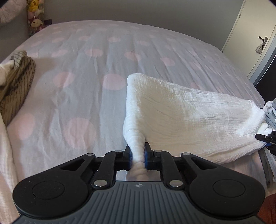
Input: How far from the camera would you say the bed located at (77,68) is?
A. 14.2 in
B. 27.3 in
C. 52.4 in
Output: A.
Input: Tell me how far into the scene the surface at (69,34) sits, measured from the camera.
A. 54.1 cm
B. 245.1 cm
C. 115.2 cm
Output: A.
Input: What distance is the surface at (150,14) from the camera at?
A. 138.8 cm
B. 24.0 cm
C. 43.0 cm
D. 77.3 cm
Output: A.
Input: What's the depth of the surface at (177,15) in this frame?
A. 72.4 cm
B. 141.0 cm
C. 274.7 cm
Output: B.
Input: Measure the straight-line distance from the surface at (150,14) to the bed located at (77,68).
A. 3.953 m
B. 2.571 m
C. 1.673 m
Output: C.
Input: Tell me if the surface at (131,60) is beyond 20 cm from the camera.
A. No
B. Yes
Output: B.
